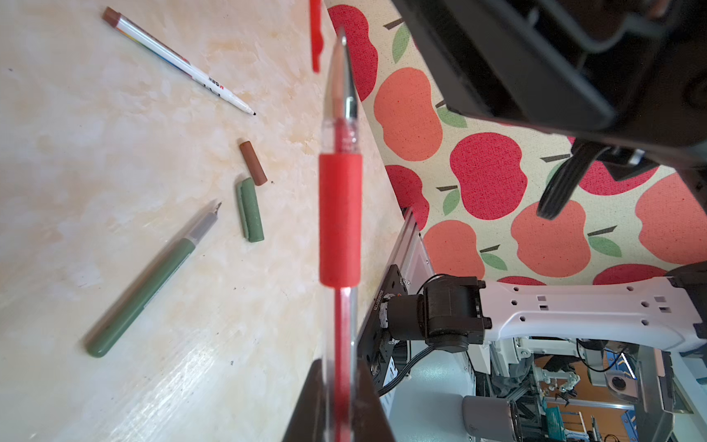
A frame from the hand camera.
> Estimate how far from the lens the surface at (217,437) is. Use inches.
approximately 7.9 in
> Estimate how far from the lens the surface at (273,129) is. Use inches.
approximately 12.5 in
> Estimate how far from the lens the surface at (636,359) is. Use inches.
approximately 25.8 in
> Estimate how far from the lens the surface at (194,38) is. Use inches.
approximately 9.7 in
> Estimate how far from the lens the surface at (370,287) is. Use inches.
approximately 17.5 in
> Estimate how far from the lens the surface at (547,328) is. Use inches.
approximately 13.6 in
